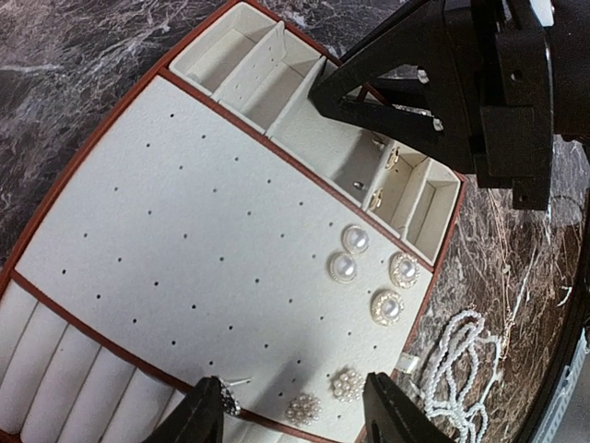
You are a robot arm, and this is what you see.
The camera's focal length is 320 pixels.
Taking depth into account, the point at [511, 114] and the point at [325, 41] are 5.2 inches apart.
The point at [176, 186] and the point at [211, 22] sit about 3.1 inches from each other.
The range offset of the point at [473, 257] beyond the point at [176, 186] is 3.3 inches.
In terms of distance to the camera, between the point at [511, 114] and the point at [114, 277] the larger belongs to the point at [114, 277].
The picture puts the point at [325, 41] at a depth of 6.5 inches.
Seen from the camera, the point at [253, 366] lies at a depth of 4.0 inches.
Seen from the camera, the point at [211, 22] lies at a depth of 4.7 inches.
